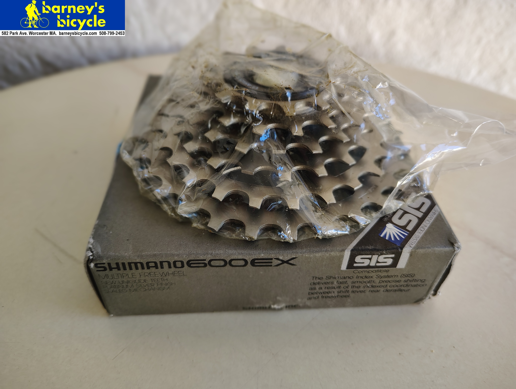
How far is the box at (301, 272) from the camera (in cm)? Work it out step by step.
Edge pixels: (93, 229), (448, 275)
Actual span ~ 17.4 cm
Span in the image = sqrt((448 - 93)**2 + (275 - 229)**2) = 358 px
Focal length ~ 360 px
Distance from the camera = focal length * actual span / span in the image = 360 * 17.4 / 358 = 17.5 cm
